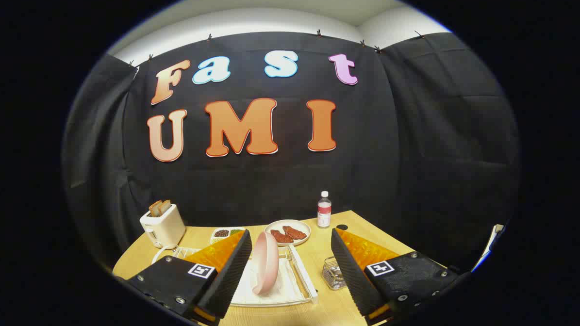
- depth of the light wooden table at pixel (314, 257)
Roughly is fine. Tell me briefly.
- In camera coordinates, the light wooden table at pixel (314, 257) has a depth of 42cm.
- depth of the cream toaster at pixel (162, 226)
Roughly is fine. Tell me briefly.
- In camera coordinates, the cream toaster at pixel (162, 226) has a depth of 36cm.
- depth of the white dish rack at pixel (292, 284)
Roughly is fine. Tell me briefly.
- In camera coordinates, the white dish rack at pixel (292, 284) has a depth of 29cm.
- depth of point (373, 226)
Roughly is fine. Tell me briefly.
- In camera coordinates, point (373, 226) has a depth of 58cm.
- depth of point (244, 164)
Roughly is fine. Tell me briefly.
- In camera coordinates, point (244, 164) has a depth of 71cm.
- depth of point (225, 269)
Roughly is fine. Tell me briefly.
- In camera coordinates, point (225, 269) has a depth of 7cm.
- How far away from the viewer does point (237, 135) sit? Roughly is fine. Tell me briefly.
- From the viewpoint of this photo, point (237, 135) is 69cm away.
